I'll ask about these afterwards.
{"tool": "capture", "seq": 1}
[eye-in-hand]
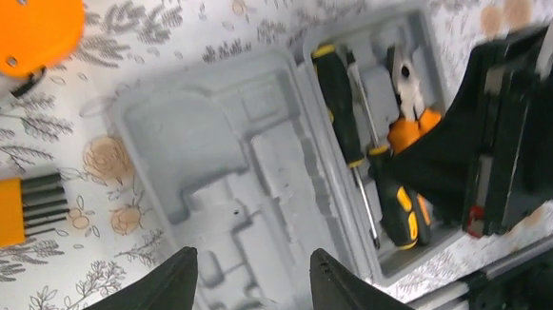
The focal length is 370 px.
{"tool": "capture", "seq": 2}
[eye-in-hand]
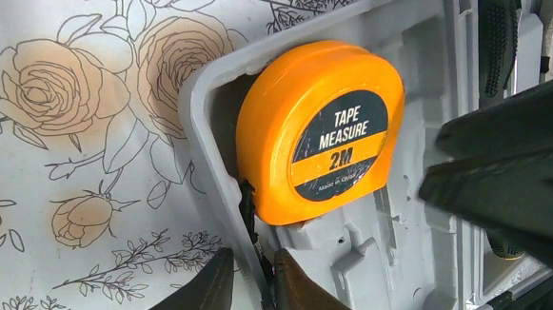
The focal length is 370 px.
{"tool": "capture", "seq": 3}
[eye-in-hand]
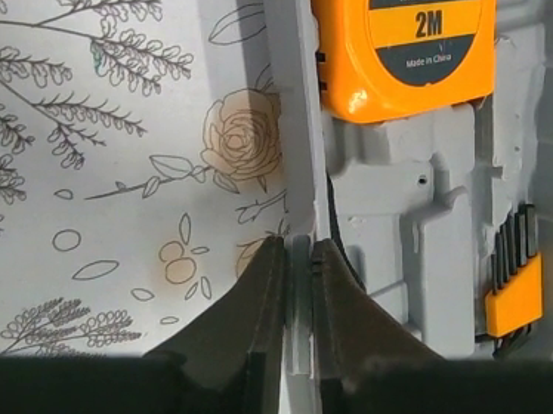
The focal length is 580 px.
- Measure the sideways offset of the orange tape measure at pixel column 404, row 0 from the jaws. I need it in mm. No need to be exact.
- right: 28 mm
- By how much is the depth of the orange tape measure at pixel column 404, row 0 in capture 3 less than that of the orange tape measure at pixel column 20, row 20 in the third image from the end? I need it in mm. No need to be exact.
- 36 mm
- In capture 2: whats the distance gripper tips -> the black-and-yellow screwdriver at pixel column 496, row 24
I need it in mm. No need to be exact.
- about 143 mm
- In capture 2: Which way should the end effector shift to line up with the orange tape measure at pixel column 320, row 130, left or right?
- right
